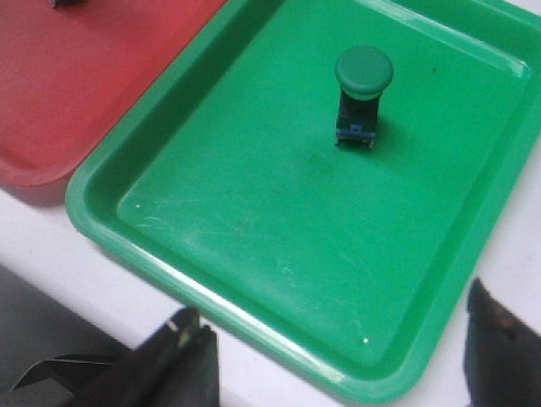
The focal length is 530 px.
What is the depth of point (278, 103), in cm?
42.0
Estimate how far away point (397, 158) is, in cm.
40.4
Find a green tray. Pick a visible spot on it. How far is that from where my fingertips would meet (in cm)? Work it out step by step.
Where the fingertips would meet: pixel (341, 342), depth ≈ 11.7 cm
Green tray: pixel (329, 253), depth ≈ 36.9 cm
Forward = object depth - fingertip depth = 36.9 - 11.7 = 25.2 cm
Right of the fingertips ≈ -0.2 cm
Down from the fingertips ≈ 0.7 cm
Total distance = √(forward² + right² + down²) = √(25.2² + (-0.2)² + 0.7²) = 25.2 cm
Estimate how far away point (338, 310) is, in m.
0.352
